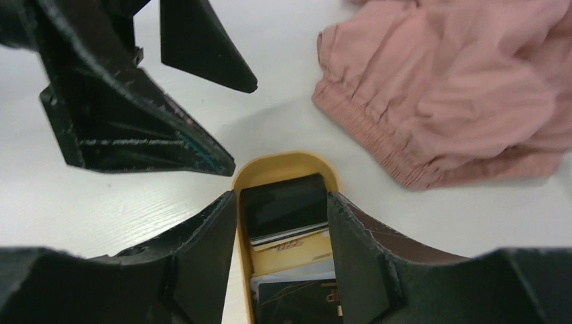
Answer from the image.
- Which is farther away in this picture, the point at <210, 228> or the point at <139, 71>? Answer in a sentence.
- Of the point at <210, 228> and the point at <139, 71>, the one sitting further away is the point at <139, 71>.
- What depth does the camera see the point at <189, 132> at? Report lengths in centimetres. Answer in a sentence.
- The estimated depth of the point at <189, 132> from the camera is 15.3 cm.
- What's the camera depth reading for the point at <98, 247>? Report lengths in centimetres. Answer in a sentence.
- The image puts the point at <98, 247> at a depth of 29.1 cm.
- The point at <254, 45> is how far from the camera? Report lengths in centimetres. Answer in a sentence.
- The point at <254, 45> lies at roughly 37.7 cm from the camera.
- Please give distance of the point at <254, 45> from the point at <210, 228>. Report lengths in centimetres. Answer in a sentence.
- The actual distance between the point at <254, 45> and the point at <210, 228> is close to 33.1 cm.
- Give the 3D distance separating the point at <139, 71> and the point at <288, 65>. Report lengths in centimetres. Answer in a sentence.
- In the real scene, the point at <139, 71> and the point at <288, 65> are separated by 25.8 cm, point to point.
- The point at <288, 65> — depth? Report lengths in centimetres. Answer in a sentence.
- In this image, the depth of the point at <288, 65> is roughly 36.6 cm.
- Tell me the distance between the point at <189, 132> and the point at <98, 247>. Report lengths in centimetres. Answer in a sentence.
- Taking depth into account, the point at <189, 132> and the point at <98, 247> are 22.0 cm apart.
